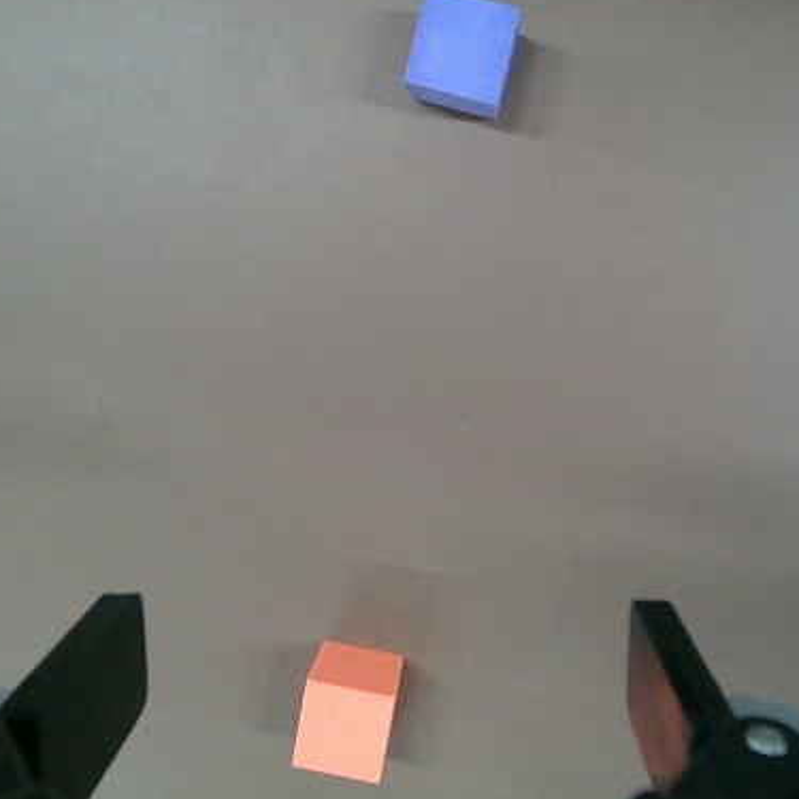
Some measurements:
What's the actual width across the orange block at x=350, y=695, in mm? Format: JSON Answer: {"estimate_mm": 58}
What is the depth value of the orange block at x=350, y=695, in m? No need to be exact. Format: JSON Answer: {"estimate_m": 0.55}
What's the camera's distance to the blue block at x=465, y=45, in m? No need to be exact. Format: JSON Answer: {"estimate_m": 0.50}
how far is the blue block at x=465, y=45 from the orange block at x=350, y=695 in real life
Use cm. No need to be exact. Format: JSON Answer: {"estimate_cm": 43}
